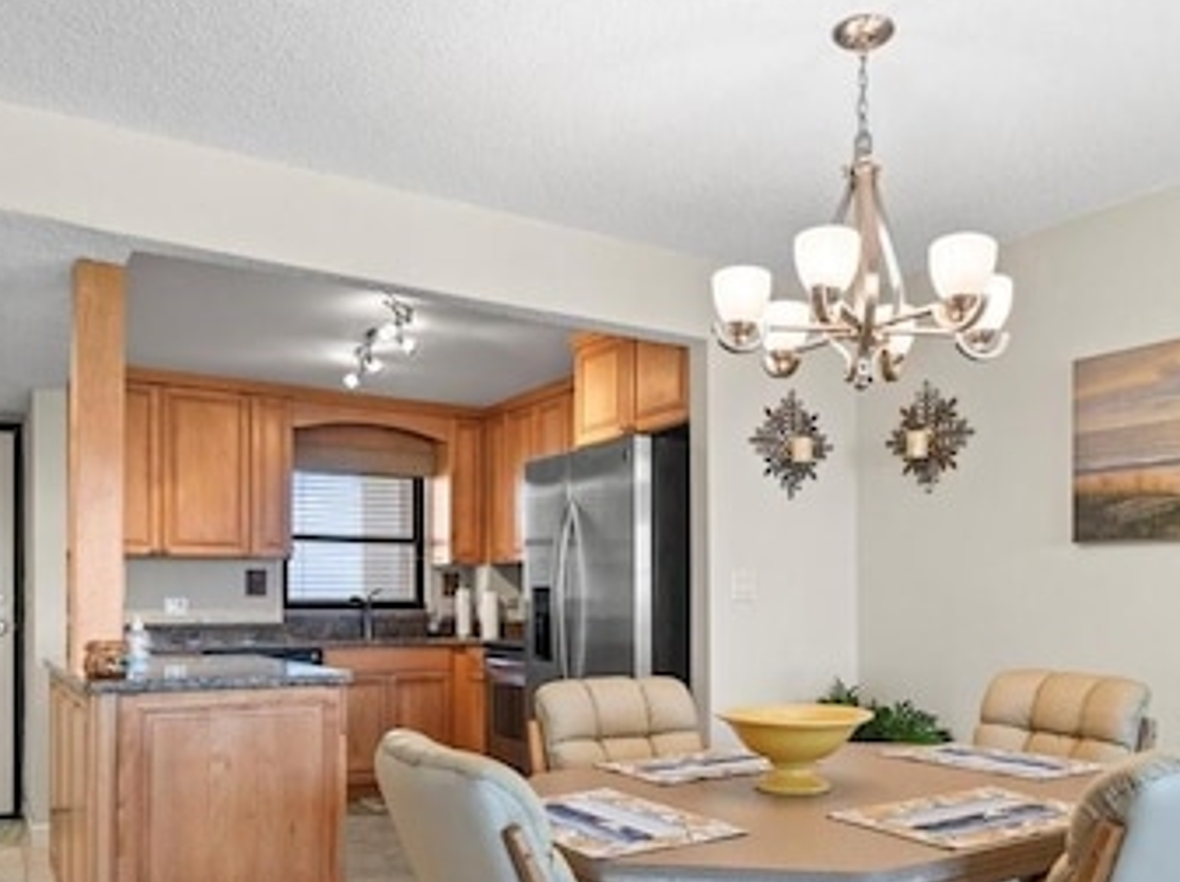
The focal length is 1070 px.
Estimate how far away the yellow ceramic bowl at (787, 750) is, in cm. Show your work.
Endpoints: (721, 717), (870, 717)
Physical span ≈ 30.0 cm
Span in the image = 870 - 721 = 149 px
Distance from the camera = focal length · physical span / span in the image = 1070 · 30.0 / 149 = 215.4 cm
